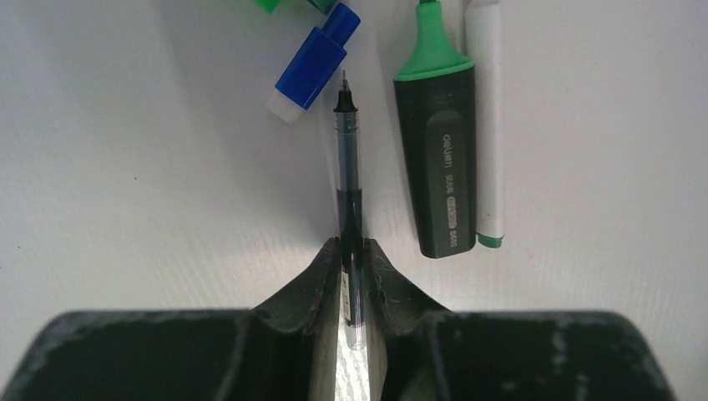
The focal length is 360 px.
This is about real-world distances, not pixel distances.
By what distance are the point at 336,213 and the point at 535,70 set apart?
0.09m

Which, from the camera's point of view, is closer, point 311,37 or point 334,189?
point 311,37

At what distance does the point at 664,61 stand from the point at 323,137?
0.441 ft

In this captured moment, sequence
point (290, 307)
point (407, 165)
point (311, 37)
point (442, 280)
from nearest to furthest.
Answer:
point (290, 307) < point (311, 37) < point (407, 165) < point (442, 280)

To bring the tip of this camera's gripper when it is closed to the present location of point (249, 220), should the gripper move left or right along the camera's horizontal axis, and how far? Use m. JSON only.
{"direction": "left", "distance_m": 0.041}

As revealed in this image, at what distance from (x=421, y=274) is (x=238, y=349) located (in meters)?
0.14

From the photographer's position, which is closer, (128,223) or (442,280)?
(128,223)

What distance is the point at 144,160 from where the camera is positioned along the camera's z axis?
0.13 meters

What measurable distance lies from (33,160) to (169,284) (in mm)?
65

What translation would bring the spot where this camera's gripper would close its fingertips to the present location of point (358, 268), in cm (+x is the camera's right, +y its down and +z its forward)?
(0.3, 1.0, -0.1)

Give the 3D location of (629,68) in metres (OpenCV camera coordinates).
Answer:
(0.105, -0.051, 0.137)

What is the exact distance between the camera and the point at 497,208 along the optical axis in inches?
5.59

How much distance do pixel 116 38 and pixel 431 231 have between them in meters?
0.13

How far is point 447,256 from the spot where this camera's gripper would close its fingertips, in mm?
45

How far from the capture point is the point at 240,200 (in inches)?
5.45

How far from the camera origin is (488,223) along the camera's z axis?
0.14 m

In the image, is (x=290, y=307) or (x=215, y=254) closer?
(x=290, y=307)

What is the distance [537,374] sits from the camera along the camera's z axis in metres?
0.03

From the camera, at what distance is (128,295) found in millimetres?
149

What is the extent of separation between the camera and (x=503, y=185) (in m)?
0.15

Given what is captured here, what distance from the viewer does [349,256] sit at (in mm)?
144

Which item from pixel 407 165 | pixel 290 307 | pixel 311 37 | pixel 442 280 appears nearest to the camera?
pixel 290 307

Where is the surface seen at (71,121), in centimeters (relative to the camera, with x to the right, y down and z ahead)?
(-9.6, -2.7, 12.0)

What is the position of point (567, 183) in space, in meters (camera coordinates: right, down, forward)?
(0.091, -0.008, 0.154)

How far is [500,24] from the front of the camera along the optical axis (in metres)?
0.12

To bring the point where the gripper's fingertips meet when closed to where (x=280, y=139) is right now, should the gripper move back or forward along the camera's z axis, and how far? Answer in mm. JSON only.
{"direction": "back", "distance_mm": 18}
